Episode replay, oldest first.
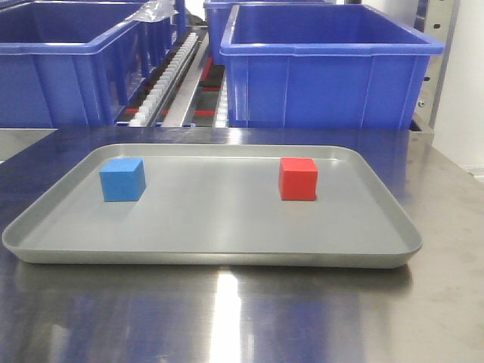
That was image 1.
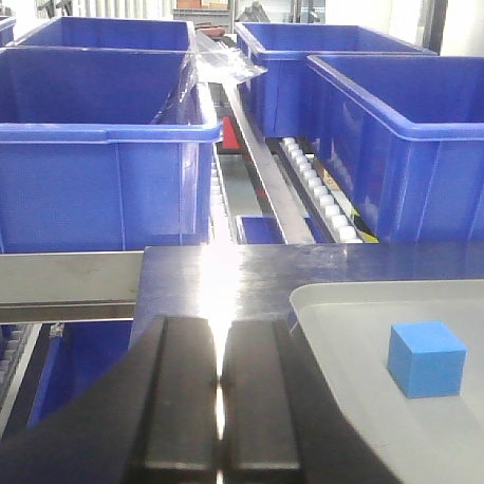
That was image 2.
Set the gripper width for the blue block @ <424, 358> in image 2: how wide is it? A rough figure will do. 47mm
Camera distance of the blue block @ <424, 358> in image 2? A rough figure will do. 319mm
